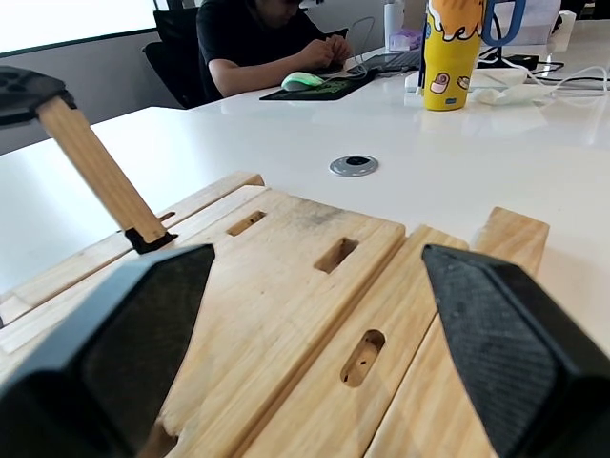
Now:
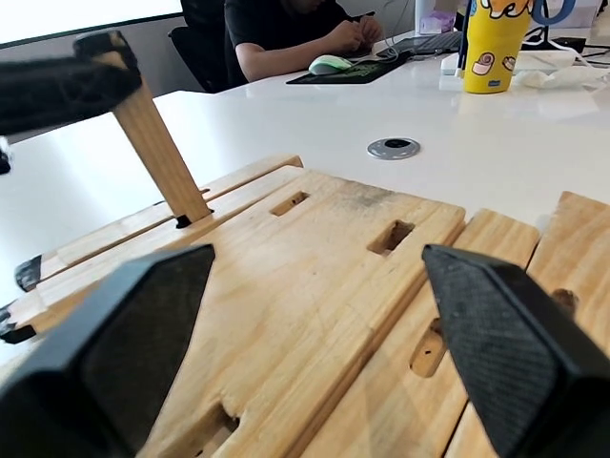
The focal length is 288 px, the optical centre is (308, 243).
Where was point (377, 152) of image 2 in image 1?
[339, 169]
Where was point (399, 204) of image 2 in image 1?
[347, 222]
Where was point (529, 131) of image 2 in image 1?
[478, 147]
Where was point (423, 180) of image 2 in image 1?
[378, 197]
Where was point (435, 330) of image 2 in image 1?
[370, 341]
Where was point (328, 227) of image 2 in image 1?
[281, 246]
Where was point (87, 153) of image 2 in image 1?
[54, 172]
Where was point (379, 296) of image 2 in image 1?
[320, 312]
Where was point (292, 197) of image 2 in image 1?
[249, 216]
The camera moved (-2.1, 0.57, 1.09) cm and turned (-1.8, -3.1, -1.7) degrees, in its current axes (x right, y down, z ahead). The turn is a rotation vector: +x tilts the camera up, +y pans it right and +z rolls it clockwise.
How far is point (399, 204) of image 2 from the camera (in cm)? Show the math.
In image 1: (347, 222)
Lens distortion: small
Corrected for the turn = (347, 222) rotated by (1.8, 3.1, 1.7) degrees = (364, 214)
Disparity in x = 364 - 399 = -35 px
Pixels from centre = 364 - 308 = 56 px
Depth = (focal length × move right - pixels from centre × move ahead) / disparity = (288 × (-2.1) - 56 × 1.09) / (-35) = (-604.8 - 61.04) / (-35) = -665.84 / (-35) = 19.0 cm
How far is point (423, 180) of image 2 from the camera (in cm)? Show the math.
In image 1: (378, 197)
Lens distortion: small
Corrected for the turn = (378, 197) rotated by (1.8, 3.1, 1.7) degrees = (397, 189)
Disparity in x = 397 - 423 = -26 px
Pixels from centre = 397 - 308 = 89 px
Depth = (focal length × move right - pixels from centre × move ahead) / disparity = (288 × (-2.1) - 89 × 1.09) / (-26) = (-604.8 - 97.01) / (-26) = -701.81 / (-26) = 27.0 cm
